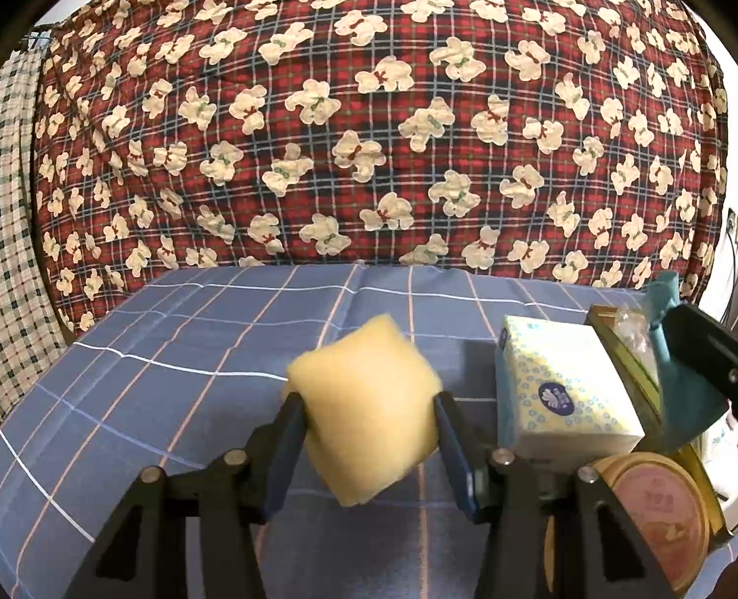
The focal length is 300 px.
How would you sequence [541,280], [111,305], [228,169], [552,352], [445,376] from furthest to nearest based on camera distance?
[111,305] > [541,280] > [228,169] > [445,376] > [552,352]

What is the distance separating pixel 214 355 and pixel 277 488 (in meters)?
0.230

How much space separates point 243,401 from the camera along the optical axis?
0.211 m

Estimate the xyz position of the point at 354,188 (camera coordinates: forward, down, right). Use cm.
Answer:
(40.4, -15.8, -2.0)

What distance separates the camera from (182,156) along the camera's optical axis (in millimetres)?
373

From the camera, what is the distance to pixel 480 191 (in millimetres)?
399

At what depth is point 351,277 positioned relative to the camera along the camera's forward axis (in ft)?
1.402

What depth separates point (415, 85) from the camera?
323 mm

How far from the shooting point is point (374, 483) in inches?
3.48

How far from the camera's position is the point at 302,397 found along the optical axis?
4.29 inches

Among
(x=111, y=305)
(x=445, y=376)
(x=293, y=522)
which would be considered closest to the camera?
(x=293, y=522)

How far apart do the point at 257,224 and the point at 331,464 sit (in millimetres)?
423

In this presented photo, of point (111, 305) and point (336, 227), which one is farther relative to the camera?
point (111, 305)

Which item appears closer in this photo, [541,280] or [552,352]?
[552,352]

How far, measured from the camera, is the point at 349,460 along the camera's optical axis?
0.300 ft

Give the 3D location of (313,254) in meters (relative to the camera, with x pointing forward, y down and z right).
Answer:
(0.470, -0.072, -0.088)

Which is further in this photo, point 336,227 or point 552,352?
point 336,227

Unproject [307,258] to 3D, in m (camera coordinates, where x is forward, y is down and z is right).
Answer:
(0.476, -0.067, -0.098)

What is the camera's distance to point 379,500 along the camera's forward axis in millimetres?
144

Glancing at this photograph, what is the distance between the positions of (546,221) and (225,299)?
50.3 cm

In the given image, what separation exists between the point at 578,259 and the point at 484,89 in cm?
33.1

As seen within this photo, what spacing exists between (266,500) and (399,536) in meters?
0.105

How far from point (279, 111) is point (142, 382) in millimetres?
373
